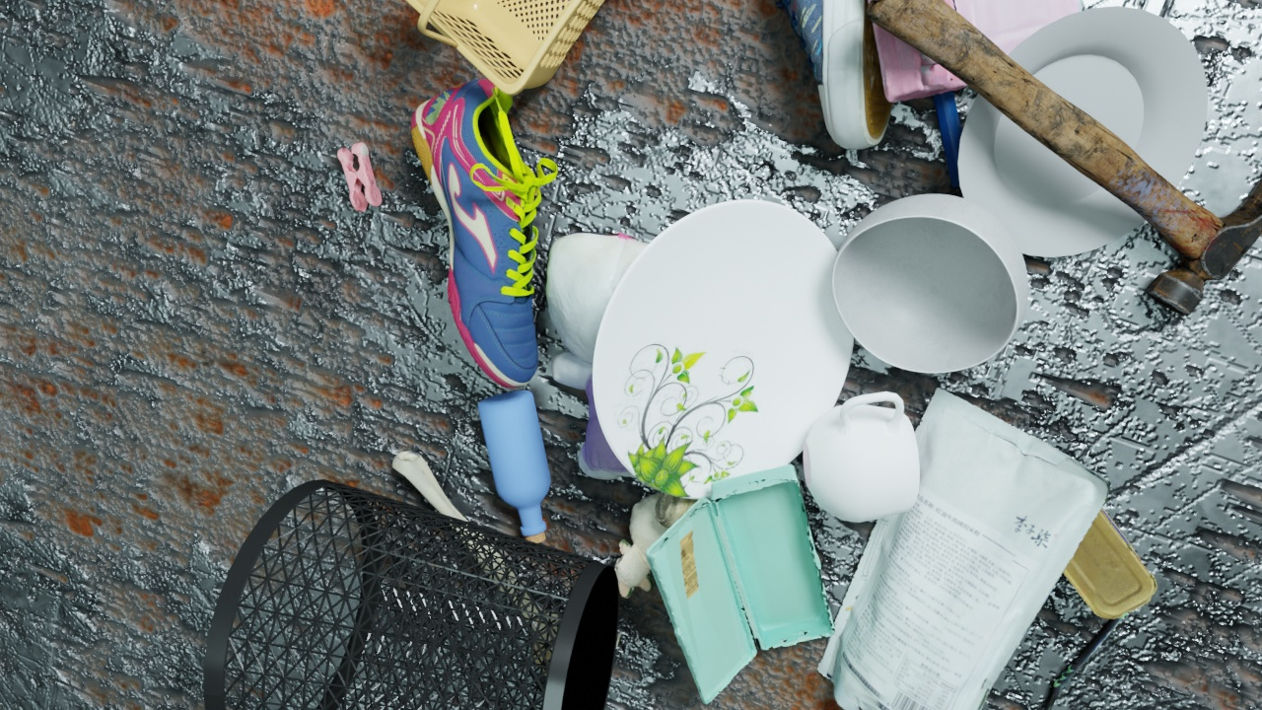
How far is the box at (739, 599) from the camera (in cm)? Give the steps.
Endpoints: (715, 482), (777, 648)
Real size ≈ 13.8 cm
Apparent size = √((777 - 715)² + (648 - 482)²) = 177 px
Focal length ≈ 900 px
Distance = focal length · real size / apparent size = 900 · 13.8 / 177 = 70.2 cm
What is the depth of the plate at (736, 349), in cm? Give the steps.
Endpoints: (702, 208), (700, 496)
Real size ≈ 21.7 cm
Apparent size = √((702 - 700)² + (496 - 208)²) = 288 px
Distance = focal length · real size / apparent size = 900 · 21.7 / 288 = 67.8 cm
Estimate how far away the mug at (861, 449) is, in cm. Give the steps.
Endpoints: (862, 394), (862, 522)
Real size ≈ 9.7 cm
Apparent size = 522 - 394 = 128 px
Distance = focal length · real size / apparent size = 900 · 9.7 / 128 = 68.2 cm
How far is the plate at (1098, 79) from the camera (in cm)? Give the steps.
Endpoints: (1083, 10), (1083, 253)
Real size ≈ 17.0 cm
Apparent size = 253 - 10 = 243 px
Distance = focal length · real size / apparent size = 900 · 17.0 / 243 = 63.0 cm
